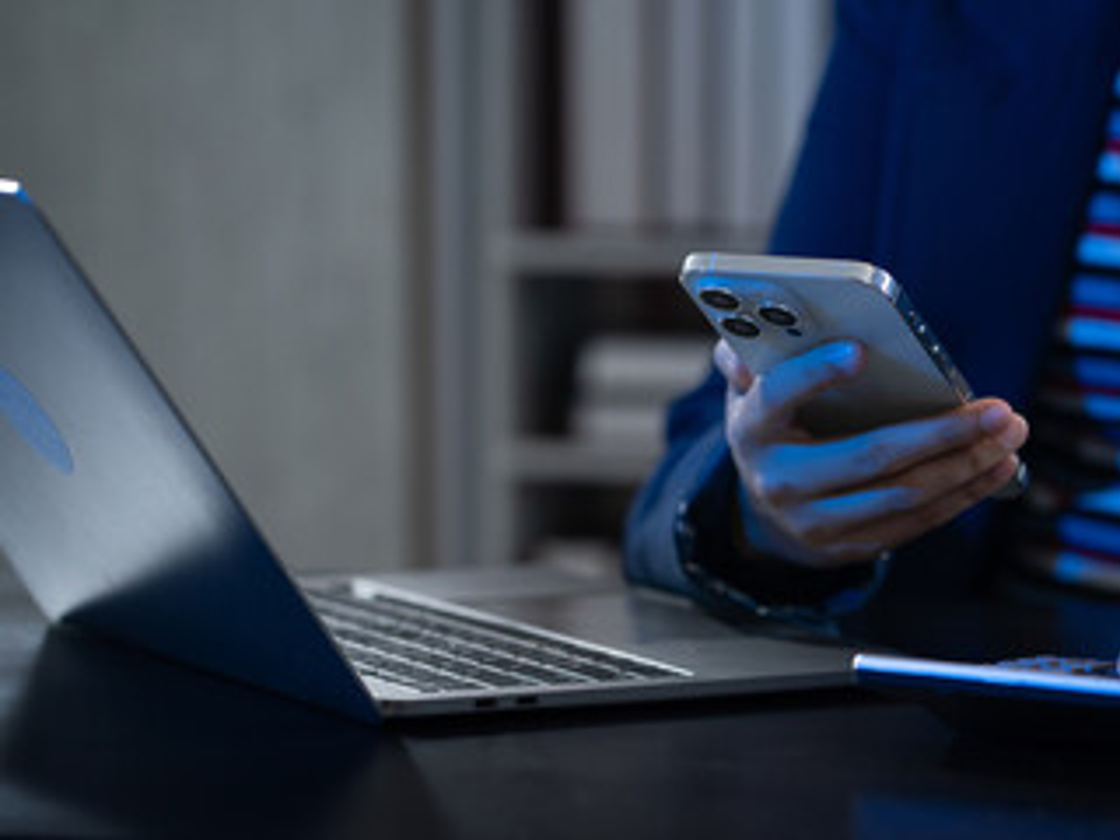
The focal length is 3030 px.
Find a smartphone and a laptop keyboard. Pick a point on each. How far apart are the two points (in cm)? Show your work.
Smartphone: at (831, 316), depth ≈ 116.0 cm
Laptop keyboard: at (463, 649), depth ≈ 118.8 cm
Difference across the image ≈ 19.4 cm
Depth difference = 118.8 − 116.0 = 2.8 cm
Total distance = √(difference across the image² + depth difference²) = √(19.4² + 2.8²) = 19.6 cm
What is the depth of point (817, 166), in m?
1.700
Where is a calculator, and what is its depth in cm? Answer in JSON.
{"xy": [1093, 698], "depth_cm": 99.3}
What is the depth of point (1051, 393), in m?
1.662
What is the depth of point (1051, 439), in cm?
166.7
